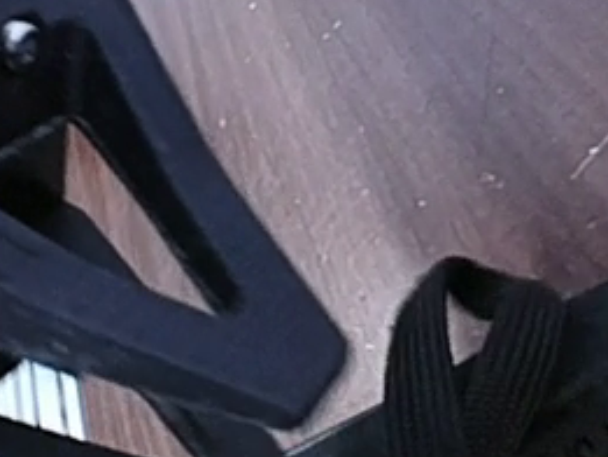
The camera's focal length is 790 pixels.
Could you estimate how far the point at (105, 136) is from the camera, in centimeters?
11.5

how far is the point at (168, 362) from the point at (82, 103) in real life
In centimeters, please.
4.9

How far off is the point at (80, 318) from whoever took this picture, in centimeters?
8.5

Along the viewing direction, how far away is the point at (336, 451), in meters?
0.150

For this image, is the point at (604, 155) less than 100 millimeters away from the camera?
No

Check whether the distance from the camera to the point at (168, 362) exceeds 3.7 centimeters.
Yes

